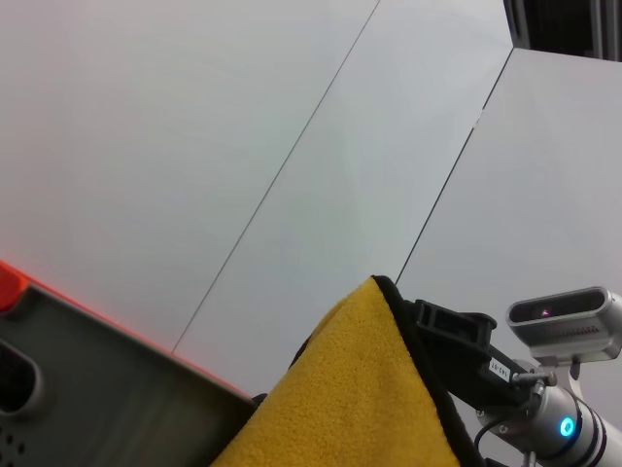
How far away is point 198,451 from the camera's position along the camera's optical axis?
30.9 centimetres

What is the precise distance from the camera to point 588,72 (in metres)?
1.095

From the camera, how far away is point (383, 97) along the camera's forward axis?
0.849 metres

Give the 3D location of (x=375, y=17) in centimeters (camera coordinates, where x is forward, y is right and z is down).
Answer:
(78.5, 9.4, -28.9)

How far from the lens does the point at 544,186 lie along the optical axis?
3.326 ft

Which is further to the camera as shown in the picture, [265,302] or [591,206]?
[591,206]

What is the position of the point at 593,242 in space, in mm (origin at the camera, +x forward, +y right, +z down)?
(945, 456, 10)

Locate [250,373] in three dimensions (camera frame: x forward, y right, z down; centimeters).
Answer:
(74.7, -6.8, 17.3)

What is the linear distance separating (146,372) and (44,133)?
260 mm

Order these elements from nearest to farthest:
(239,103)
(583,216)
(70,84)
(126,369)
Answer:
(126,369) < (70,84) < (239,103) < (583,216)

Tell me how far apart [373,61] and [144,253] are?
425 mm

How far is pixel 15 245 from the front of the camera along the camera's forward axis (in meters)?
0.470

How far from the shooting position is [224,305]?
683 millimetres

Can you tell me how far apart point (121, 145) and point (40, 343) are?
0.819ft

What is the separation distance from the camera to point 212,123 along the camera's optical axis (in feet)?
1.983

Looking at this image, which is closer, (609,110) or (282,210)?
(282,210)

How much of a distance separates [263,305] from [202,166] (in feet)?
0.697

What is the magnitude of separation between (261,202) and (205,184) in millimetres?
97

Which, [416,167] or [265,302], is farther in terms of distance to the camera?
[416,167]

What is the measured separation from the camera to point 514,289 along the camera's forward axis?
3.104ft

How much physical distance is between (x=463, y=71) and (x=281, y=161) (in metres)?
0.482

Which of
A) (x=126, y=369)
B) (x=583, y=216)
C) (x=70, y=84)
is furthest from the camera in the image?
(x=583, y=216)

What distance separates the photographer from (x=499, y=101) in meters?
1.120
